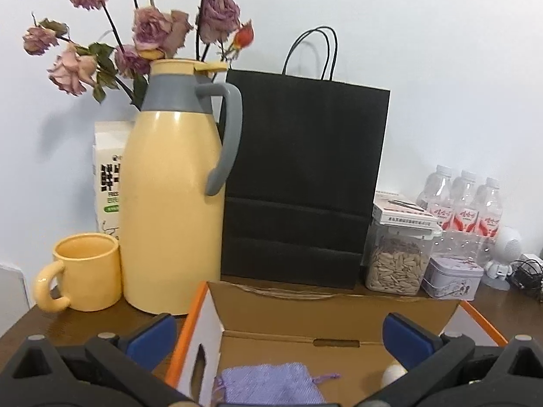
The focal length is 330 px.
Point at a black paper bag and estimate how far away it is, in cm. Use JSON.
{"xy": [304, 189], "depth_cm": 49.5}
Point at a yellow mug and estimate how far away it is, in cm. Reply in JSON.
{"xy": [83, 271], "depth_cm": 34.5}
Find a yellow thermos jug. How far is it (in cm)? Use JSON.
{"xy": [174, 215], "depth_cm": 35.5}
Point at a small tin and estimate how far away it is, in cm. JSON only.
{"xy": [454, 278], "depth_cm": 51.2}
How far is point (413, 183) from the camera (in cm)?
60.1
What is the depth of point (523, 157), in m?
0.573
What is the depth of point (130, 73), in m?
0.422
